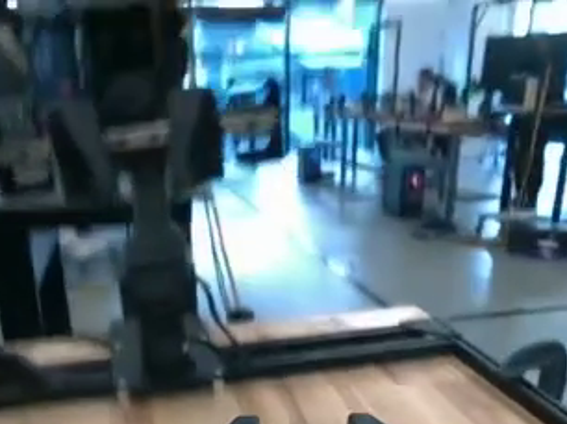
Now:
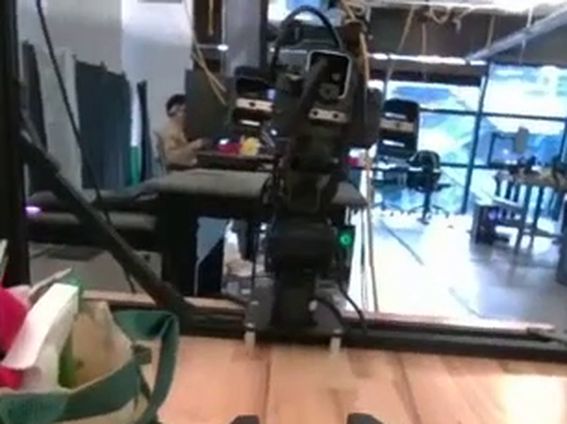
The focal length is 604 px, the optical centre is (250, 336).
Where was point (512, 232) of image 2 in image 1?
[335, 168]
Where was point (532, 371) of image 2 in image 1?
[416, 373]
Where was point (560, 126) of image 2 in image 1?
[362, 58]
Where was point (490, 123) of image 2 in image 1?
[298, 62]
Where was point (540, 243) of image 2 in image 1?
[362, 176]
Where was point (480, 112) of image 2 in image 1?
[290, 53]
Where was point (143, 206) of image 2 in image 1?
out of view
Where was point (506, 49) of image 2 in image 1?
out of view
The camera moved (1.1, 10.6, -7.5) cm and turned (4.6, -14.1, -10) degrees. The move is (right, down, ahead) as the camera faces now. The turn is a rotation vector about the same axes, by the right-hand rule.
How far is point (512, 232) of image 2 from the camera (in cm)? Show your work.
Same point in image 1: (335, 168)
Lens distortion: small
Without the rotation = (335, 168) rotated by (-4.6, 14.1, 10) degrees = (518, 240)
Shift in y = 240 - 232 = 8 px, too small to triangulate
Depth by eye ≈ 532.6 cm
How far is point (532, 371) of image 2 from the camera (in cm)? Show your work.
Same point in image 1: (416, 373)
Lens distortion: small
Without the rotation = (416, 373) rotated by (-4.6, 14.1, 10) degrees = (578, 474)
Shift in y = 474 - 371 = 103 px
Pixels from centre = 474 - 336 = 138 px
Depth = (focal length * move down - pixels from centre * move ahead) / shift = (604 * 10.6 - 138 * (-7.5)) / 103 = (6402.4 - (-1035)) / 103 = 7437.4 / 103 = 72.2 cm
